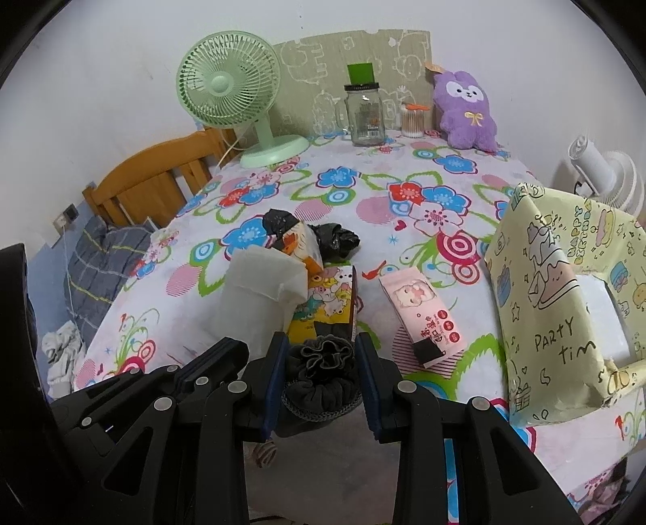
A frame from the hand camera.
At what distance from the camera does the dark drawstring pouch @ column 323, row 372 appear?

~0.103 meters.

How much is the distance from pixel column 319, row 357 to the dark drawstring pouch @ column 323, row 372?

~0.007 meters.

When you look at this photo, can you tell me which of the two, pixel column 489, row 132 or pixel column 282, row 360, is positioned farther away from the camera that took it?

Pixel column 489, row 132.

From where this photo was taken, how far away is pixel column 416, row 127?

~0.461 meters.

Tell me the distance between pixel column 282, row 360 and pixel column 158, row 100.

~0.876 meters.

I wonder if pixel column 251, row 139 is further away from the camera than pixel column 328, row 452.

Yep.

What's the spatial distance between pixel column 489, row 132 and pixel column 251, row 139?

~0.618 meters.

